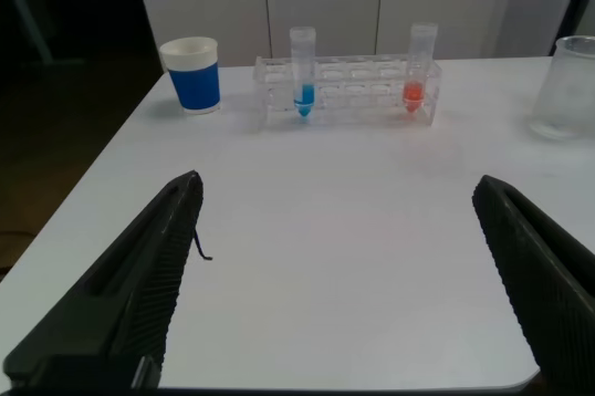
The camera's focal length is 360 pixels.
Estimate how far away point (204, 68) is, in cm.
48.3
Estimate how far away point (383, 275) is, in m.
0.298
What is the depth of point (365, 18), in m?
1.290
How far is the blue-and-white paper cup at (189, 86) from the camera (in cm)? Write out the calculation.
Actual size ≈ 10.7 cm
Endpoints: (188, 38), (191, 113)
Apparent size = sqrt((191 - 188)^2 + (113 - 38)^2) = 75 px
Distance from the camera = focal length * actual size / apparent size = 360 * 10.7 / 75 = 51.4 cm
